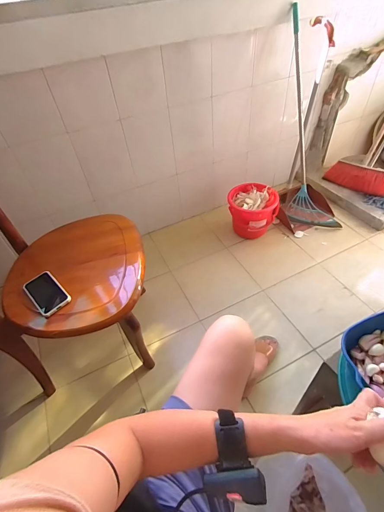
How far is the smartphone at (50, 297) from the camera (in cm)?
74.0
